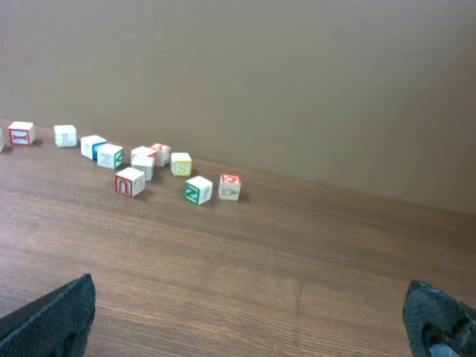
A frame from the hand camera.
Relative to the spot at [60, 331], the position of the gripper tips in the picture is higher.
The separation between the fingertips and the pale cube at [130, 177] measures 15.7 in.
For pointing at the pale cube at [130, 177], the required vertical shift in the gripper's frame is down.
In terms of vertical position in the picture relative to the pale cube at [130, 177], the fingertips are further down.
